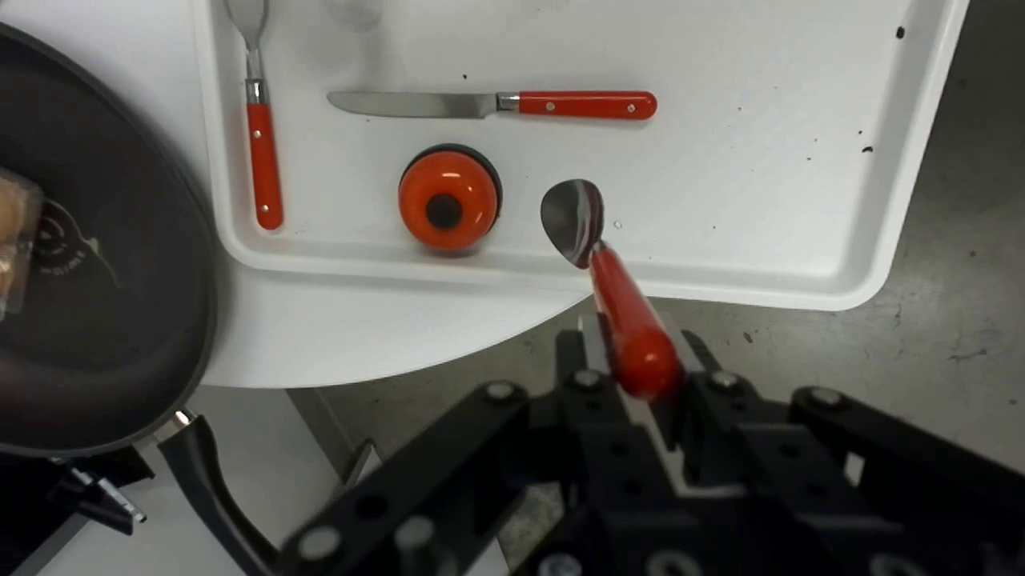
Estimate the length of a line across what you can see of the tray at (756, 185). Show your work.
Actual span ≈ 46.0 cm
Opposite edges: (208, 154), (922, 154)
Span in pixels = 922 - 208 = 714 px
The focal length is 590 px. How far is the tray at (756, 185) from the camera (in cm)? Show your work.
Depth = focal length * actual span / span in pixels = 590 * 46.0 / 714 = 38.0 cm
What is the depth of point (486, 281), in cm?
41.3
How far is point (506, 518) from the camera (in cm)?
12.0
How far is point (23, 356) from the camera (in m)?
0.481
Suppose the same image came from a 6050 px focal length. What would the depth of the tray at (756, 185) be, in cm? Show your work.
Depth = focal length * actual span / span in pixels = 6050 * 46.0 / 714 = 389.8 cm
